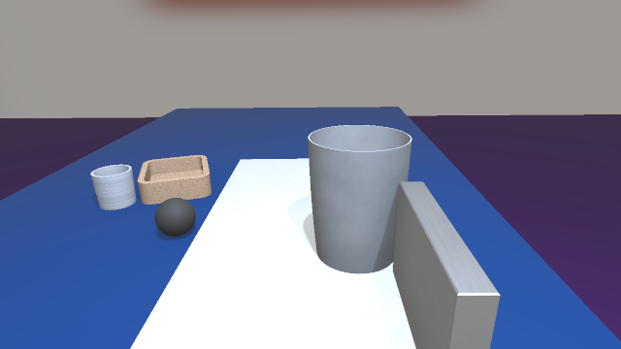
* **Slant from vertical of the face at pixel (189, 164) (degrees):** 0°
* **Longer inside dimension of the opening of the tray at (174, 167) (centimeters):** 9 cm
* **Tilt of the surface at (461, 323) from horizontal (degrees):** 90°
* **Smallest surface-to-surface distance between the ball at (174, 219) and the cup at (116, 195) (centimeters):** 9 cm
